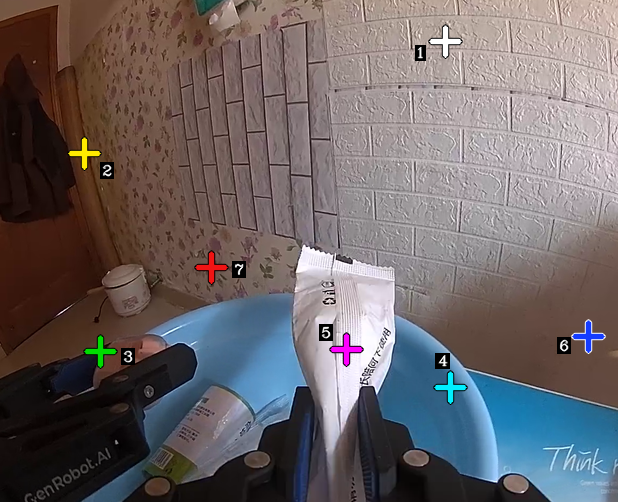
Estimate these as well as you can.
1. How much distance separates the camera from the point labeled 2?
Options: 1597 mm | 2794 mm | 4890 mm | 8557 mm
1597 mm
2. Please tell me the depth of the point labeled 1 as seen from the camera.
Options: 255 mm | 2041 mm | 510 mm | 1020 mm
510 mm
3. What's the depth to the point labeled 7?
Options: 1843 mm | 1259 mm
1259 mm
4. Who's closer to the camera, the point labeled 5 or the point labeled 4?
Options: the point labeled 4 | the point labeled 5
the point labeled 5
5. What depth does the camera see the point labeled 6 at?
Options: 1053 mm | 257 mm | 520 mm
520 mm
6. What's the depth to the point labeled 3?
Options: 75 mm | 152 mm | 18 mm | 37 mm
152 mm
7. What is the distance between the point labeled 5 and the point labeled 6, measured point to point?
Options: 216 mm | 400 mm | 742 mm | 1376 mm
742 mm
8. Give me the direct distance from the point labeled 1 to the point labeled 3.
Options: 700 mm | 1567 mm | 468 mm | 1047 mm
700 mm
